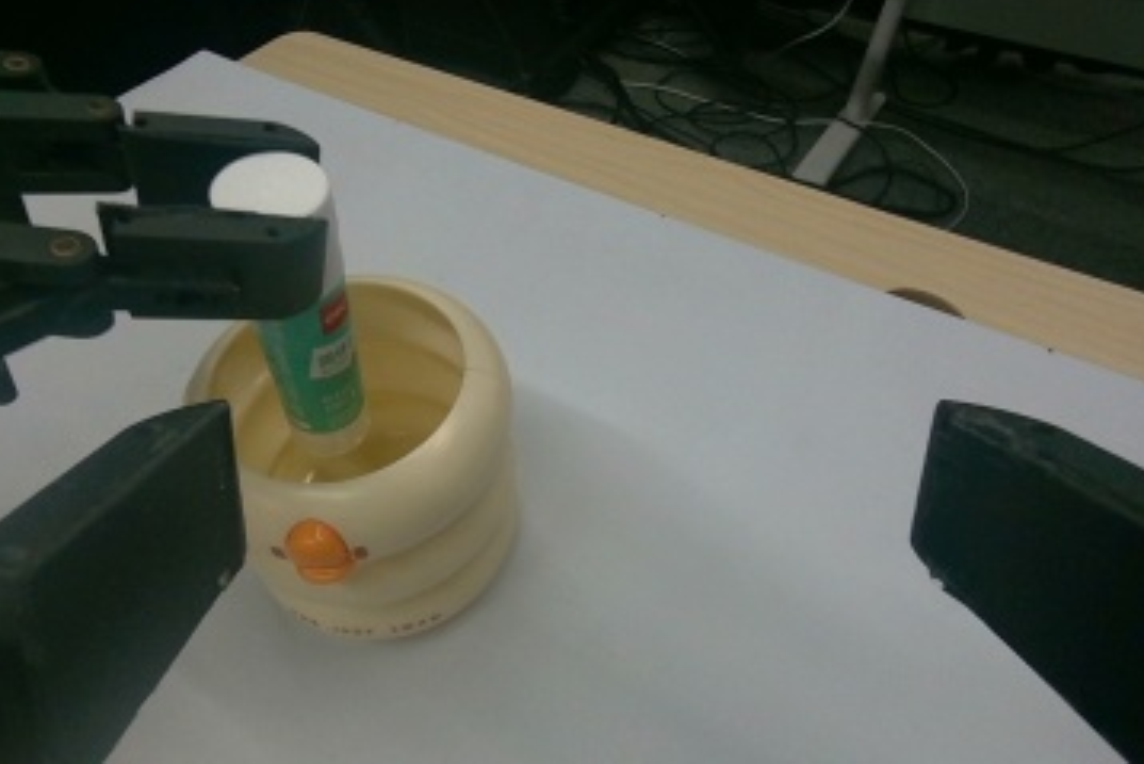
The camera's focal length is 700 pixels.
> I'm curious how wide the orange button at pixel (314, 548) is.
Roughly 1.4 centimeters.
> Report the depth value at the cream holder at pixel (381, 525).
Roughly 18.7 centimeters from the viewpoint.
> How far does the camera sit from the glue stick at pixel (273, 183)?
Maybe 15.2 centimeters.
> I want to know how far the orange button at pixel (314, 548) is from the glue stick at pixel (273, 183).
Looks like 9.2 centimeters.
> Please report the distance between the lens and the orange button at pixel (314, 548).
It's 18.2 centimeters away.
